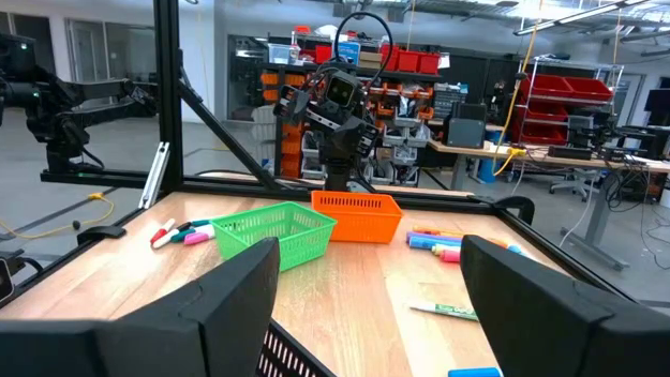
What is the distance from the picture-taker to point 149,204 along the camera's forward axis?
655mm

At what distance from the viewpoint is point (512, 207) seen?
77.2 cm

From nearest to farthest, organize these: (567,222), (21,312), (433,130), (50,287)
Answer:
1. (21,312)
2. (50,287)
3. (433,130)
4. (567,222)

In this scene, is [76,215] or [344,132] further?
[76,215]

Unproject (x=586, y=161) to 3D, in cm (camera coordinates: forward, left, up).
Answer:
(233.0, -169.6, 18.4)

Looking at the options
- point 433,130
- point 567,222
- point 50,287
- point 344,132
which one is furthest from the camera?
point 567,222

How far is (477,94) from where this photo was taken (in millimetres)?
4143

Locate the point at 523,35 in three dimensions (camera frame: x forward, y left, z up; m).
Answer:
(4.422, -2.409, 1.950)

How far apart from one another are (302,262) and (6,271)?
0.331 metres

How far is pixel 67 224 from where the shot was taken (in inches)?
89.05

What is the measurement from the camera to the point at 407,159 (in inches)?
90.50

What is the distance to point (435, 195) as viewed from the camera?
2.740ft

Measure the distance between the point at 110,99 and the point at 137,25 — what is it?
4194 millimetres

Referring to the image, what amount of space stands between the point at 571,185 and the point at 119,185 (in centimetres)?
449.7

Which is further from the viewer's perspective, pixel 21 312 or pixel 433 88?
pixel 433 88

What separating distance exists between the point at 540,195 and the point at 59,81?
4.263 meters

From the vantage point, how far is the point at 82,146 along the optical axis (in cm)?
74.2

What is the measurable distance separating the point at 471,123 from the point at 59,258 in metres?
2.293

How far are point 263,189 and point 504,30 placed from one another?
476.8cm

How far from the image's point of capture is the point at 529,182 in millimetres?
4280

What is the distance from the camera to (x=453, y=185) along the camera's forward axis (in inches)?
111.24

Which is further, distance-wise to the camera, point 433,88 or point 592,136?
point 592,136

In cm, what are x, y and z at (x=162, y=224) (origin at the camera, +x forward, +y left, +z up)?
(58.8, 29.4, -6.1)
